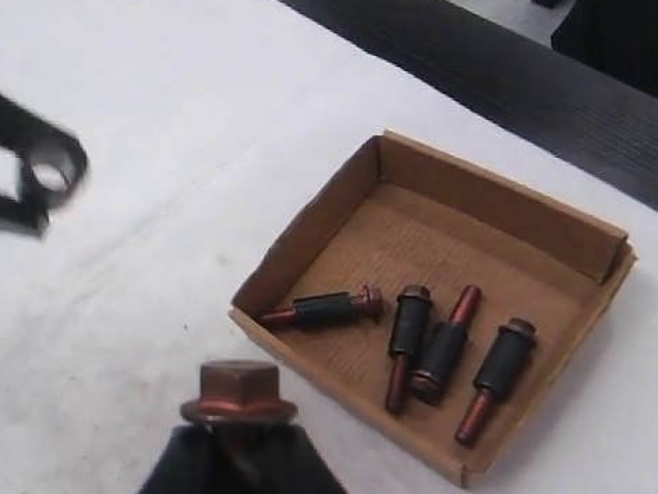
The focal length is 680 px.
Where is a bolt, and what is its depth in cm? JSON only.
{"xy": [506, 360], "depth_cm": 35.4}
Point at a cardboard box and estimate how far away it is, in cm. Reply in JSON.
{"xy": [407, 214], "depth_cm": 43.2}
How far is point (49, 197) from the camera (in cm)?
18.4
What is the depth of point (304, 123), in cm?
49.1
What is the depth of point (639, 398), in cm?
34.6
